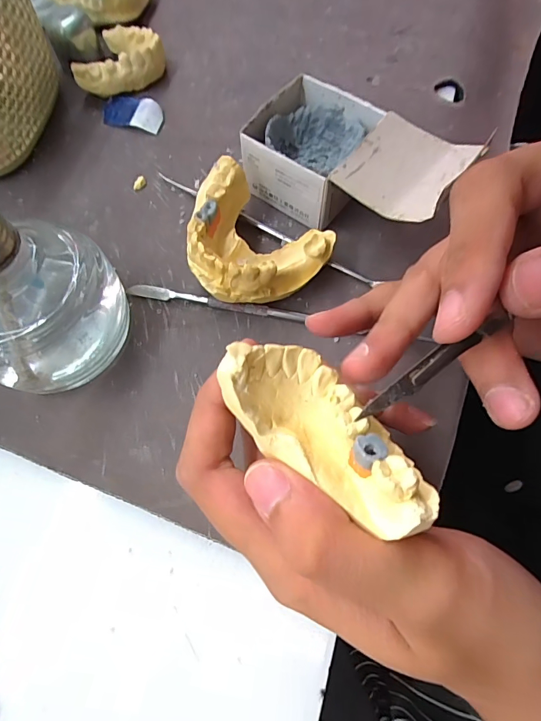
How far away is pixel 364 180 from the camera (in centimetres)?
19.4

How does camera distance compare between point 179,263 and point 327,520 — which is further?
point 179,263

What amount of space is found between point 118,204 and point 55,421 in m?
0.131

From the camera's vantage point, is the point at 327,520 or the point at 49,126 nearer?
the point at 327,520

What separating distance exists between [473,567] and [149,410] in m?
0.140

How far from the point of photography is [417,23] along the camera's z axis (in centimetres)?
29.3

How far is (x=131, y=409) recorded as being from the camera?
18.4cm

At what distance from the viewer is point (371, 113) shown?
0.708 feet

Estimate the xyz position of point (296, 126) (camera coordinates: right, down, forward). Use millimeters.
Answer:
(14, -128, 233)

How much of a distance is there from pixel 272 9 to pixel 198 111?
11.6 centimetres

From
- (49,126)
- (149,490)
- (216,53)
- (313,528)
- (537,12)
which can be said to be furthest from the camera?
(537,12)

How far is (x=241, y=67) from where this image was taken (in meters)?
0.283

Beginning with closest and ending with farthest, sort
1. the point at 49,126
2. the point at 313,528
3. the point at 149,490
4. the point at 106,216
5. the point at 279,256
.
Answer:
the point at 313,528 → the point at 149,490 → the point at 279,256 → the point at 106,216 → the point at 49,126

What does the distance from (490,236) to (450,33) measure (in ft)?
0.911

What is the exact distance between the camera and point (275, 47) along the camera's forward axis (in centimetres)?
29.2

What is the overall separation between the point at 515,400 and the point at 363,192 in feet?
0.404

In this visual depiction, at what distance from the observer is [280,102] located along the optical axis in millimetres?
222

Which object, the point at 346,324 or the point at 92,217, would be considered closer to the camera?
the point at 346,324

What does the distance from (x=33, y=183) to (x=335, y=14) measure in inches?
9.46

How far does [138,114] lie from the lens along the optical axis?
258mm

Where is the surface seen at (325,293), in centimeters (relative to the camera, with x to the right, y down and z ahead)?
(2.8, -3.3, 21.0)

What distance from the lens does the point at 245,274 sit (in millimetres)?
178

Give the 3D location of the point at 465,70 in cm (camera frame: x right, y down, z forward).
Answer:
(12.5, -18.6, 28.0)
